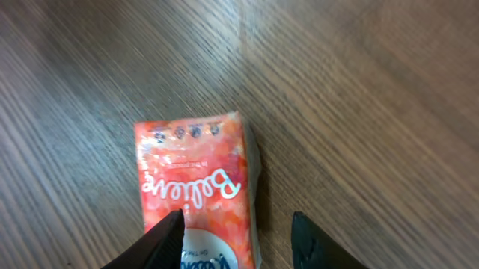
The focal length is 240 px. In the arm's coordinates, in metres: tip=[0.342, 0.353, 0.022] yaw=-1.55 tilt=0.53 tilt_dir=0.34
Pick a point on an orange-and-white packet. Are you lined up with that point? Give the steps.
Orange-and-white packet: at (198, 155)
Spot straight below the gripper: (236, 222)
Error right in the picture: about -0.013 m
Error up in the picture: about 0.025 m
Picture right, in the arm's axes = (cos(yaw), sin(yaw)) = (cos(-1.55), sin(-1.55)) = (0.021, -1.000)
Picture up, in the arm's axes = (-sin(yaw), cos(yaw)) = (1.000, 0.021)
Move = error right * picture right + error up * picture up = -0.013 * (0.021, -1.000) + 0.025 * (1.000, 0.021) = (0.025, 0.014) m
Goal = tip + move = (0.342, 0.353) + (0.025, 0.014) = (0.367, 0.367) m
Length of the move = sqrt(0.025^2 + 0.014^2) = 0.029 m
Lined up (within 0.02 m)? 0.029 >= 0.02, so no
